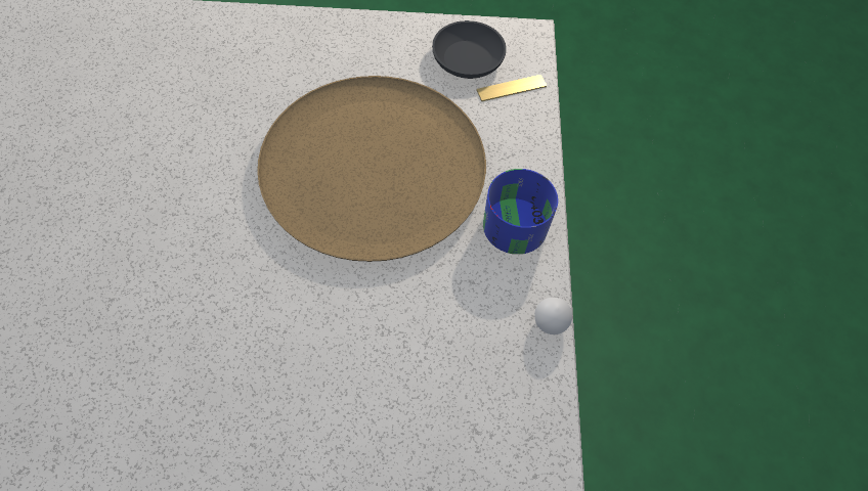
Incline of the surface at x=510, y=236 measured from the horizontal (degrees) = 89
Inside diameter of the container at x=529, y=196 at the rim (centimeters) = 7.5
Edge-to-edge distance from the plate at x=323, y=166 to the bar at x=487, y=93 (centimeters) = 4.4
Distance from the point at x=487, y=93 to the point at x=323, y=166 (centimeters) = 24.1
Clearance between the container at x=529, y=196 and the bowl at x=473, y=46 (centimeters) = 18.1
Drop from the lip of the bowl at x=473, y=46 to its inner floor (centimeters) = 2.0
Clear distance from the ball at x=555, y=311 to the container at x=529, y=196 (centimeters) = 6.9
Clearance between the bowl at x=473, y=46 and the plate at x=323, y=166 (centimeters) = 3.7
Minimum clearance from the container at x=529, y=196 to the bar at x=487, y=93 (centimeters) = 15.5
